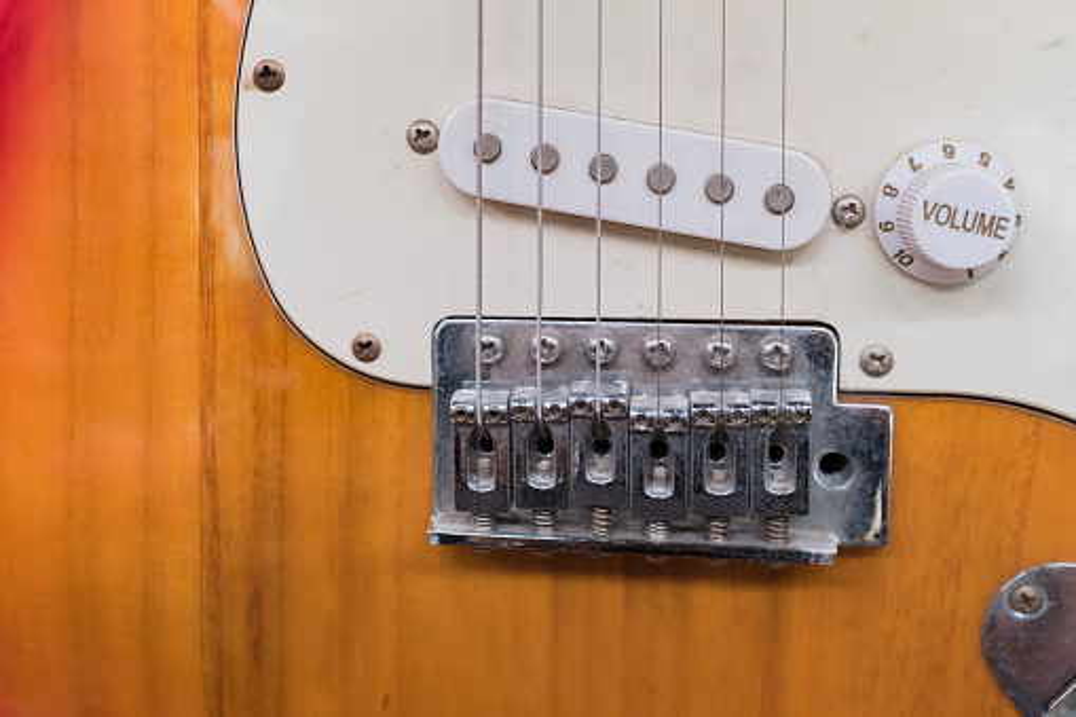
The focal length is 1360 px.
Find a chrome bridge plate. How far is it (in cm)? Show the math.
Location: (654, 443)
Edge pixels: (438, 426), (886, 460)
Apparent size = sqrt((886 - 438)^2 + (460 - 426)^2) = 449 px
Real size: about 8.1 cm
Depth = focal length * real size / apparent size = 1360 * 8.1 / 449 = 24.5 cm
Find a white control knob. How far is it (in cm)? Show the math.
Location: (948, 212)
Edge pixels: (878, 229), (1019, 197)
Apparent size = sqrt((1019 - 878)^2 + (229 - 197)^2) = 145 px
Real size: about 2.5 cm
Depth = focal length * real size / apparent size = 1360 * 2.5 / 145 = 23.4 cm
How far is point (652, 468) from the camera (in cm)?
24.4
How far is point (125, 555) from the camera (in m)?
0.264
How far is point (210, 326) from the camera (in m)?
0.256
